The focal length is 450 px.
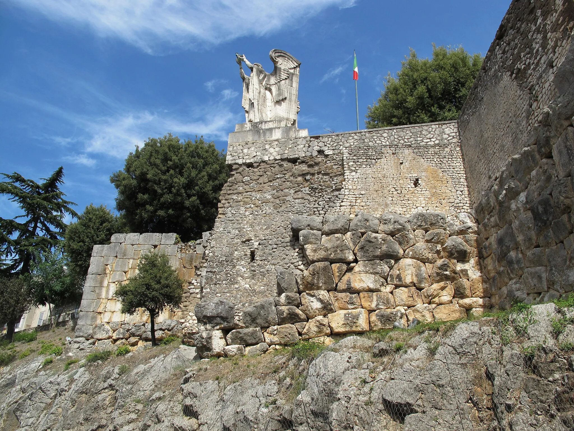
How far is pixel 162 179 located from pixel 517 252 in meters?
14.2

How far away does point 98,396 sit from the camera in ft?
33.9

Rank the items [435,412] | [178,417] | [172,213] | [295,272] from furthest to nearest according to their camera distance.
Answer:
1. [172,213]
2. [295,272]
3. [178,417]
4. [435,412]

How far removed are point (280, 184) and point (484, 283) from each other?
632 centimetres

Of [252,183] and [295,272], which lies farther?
[252,183]

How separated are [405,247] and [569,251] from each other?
3309mm

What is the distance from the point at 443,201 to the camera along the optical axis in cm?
1196

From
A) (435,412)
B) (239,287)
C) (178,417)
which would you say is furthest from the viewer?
(239,287)

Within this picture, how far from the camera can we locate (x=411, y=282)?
9203 millimetres

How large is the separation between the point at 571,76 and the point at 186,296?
10.6 metres

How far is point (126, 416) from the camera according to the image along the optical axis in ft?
30.8

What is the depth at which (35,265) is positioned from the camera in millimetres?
21281

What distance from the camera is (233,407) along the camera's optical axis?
25.9 feet

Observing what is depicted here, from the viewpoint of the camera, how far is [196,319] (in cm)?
1100

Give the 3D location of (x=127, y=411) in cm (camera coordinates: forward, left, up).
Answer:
(948, 341, -417)

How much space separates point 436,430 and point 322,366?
226 centimetres

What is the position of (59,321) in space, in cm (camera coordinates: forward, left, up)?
(1883, 961, -450)

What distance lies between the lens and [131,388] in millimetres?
9875

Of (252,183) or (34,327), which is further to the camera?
(34,327)

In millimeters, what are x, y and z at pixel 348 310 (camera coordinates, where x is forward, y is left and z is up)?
(9094, -1263, -1939)

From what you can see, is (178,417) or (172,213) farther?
(172,213)

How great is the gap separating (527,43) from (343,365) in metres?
7.25

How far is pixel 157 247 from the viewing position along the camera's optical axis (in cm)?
1412
